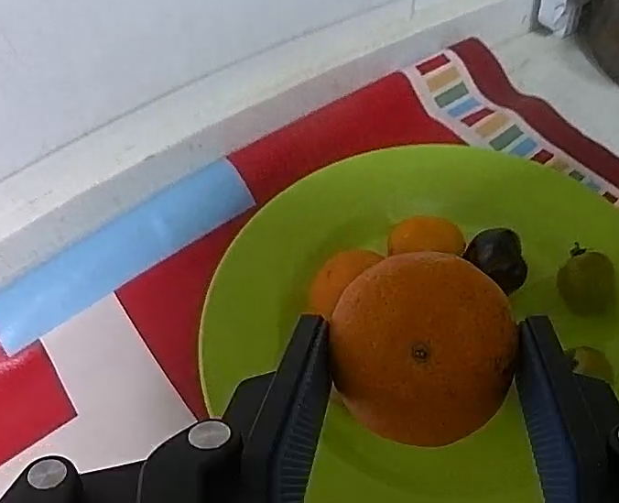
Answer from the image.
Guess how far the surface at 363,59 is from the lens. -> 0.322 m
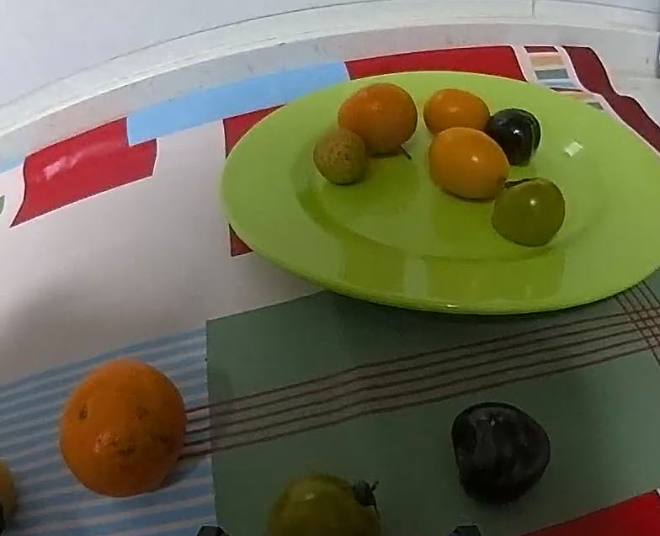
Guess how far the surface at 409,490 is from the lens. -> 0.135 m
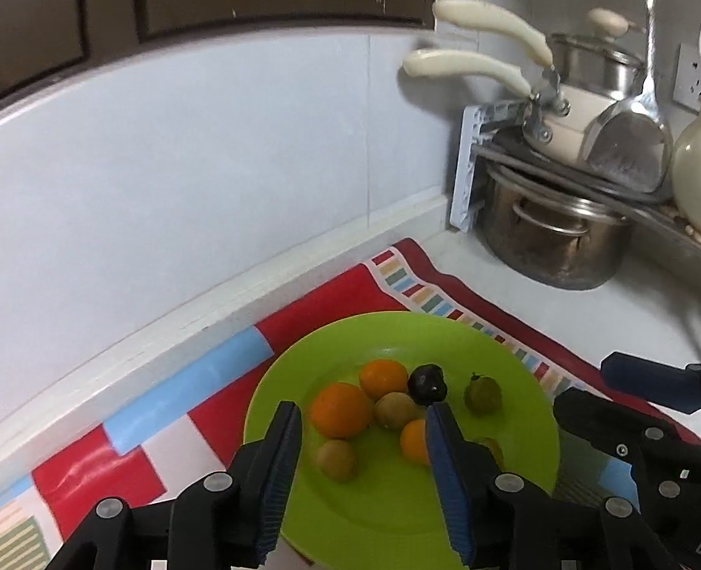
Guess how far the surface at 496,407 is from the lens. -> 0.245 m
